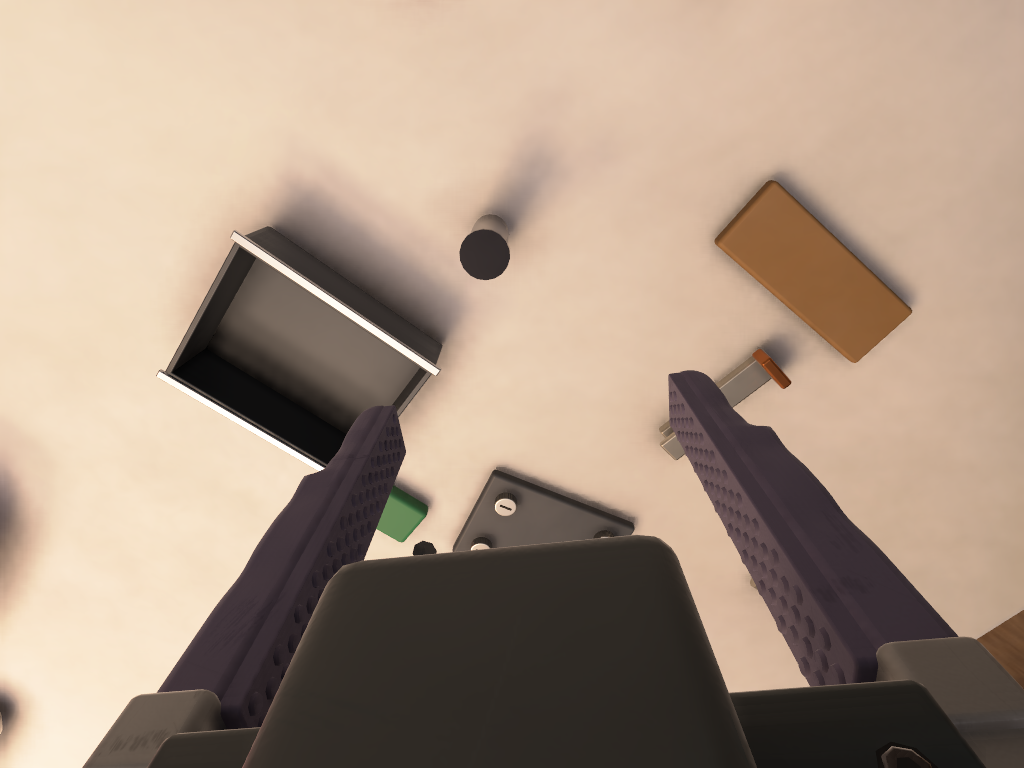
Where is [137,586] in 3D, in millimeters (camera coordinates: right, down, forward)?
(-342, 185, 508)

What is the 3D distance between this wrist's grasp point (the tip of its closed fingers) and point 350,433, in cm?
5.3

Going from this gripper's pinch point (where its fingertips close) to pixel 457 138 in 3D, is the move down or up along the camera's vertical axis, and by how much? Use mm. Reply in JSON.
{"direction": "up", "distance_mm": 162}

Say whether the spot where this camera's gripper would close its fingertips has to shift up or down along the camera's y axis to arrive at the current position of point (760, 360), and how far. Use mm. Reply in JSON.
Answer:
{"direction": "up", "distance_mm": 25}

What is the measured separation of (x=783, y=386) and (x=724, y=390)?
0.039 m

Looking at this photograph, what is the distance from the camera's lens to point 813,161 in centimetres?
34.9

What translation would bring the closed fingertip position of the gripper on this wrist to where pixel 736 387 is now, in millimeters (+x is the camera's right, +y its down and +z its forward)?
(158, -7, 238)

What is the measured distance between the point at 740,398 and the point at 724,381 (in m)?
0.019

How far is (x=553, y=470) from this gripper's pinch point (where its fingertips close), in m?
0.288

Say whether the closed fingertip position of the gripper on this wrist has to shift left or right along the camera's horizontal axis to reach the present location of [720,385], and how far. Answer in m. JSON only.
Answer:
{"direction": "right", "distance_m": 0.147}

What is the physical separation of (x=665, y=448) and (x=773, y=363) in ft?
0.315

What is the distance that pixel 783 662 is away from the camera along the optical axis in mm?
539

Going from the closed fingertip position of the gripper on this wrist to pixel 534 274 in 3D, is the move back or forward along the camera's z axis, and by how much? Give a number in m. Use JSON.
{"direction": "forward", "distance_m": 0.213}

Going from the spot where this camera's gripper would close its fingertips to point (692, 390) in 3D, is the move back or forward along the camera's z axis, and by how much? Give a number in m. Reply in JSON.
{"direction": "back", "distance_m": 0.019}

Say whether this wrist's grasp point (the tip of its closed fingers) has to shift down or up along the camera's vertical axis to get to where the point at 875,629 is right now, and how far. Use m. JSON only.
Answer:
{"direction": "down", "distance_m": 0.023}

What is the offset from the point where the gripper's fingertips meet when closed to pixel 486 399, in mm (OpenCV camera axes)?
(-26, 3, 254)

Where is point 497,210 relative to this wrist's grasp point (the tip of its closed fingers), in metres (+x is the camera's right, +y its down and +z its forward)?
(-0.016, -0.123, 0.195)

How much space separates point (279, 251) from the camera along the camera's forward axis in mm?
349

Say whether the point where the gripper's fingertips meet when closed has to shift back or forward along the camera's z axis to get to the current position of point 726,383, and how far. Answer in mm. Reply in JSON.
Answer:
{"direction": "forward", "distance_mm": 237}

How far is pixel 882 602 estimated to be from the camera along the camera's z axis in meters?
0.077
